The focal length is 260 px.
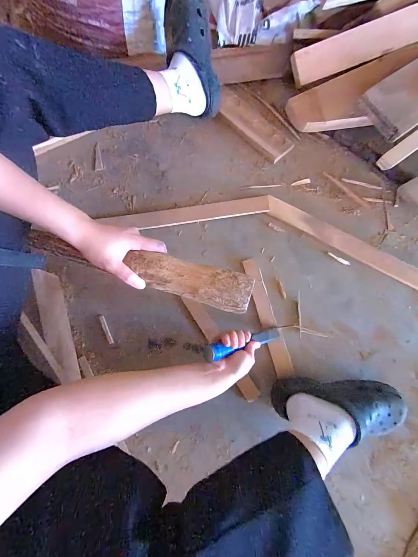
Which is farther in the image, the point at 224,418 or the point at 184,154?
the point at 184,154

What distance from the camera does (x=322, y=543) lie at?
319 millimetres

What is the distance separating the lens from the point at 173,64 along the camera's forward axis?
0.577 meters

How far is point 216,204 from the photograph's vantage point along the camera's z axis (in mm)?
634

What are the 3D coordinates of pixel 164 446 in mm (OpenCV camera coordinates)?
(-90, 343, 547)

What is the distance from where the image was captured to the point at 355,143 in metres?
0.629

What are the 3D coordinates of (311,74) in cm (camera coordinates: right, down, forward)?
(25.5, -50.7, 62.8)

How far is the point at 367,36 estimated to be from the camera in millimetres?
584

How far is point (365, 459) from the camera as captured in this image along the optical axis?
1.823 ft

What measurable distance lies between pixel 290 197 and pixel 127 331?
1.660 ft

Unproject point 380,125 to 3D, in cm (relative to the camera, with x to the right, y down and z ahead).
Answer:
(39.8, -35.6, 58.6)

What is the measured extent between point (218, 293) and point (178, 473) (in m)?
0.416

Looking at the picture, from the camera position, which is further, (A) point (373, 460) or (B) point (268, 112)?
(B) point (268, 112)

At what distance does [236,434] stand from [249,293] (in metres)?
0.349

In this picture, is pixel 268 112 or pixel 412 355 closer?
pixel 412 355

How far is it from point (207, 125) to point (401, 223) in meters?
0.544

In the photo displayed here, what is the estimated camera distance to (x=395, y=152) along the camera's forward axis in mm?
582

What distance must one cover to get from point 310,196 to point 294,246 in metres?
0.136

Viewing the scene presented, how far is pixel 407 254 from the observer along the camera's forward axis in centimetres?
60.1

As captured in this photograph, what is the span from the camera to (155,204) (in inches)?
25.73

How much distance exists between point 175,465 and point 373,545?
40.7 centimetres
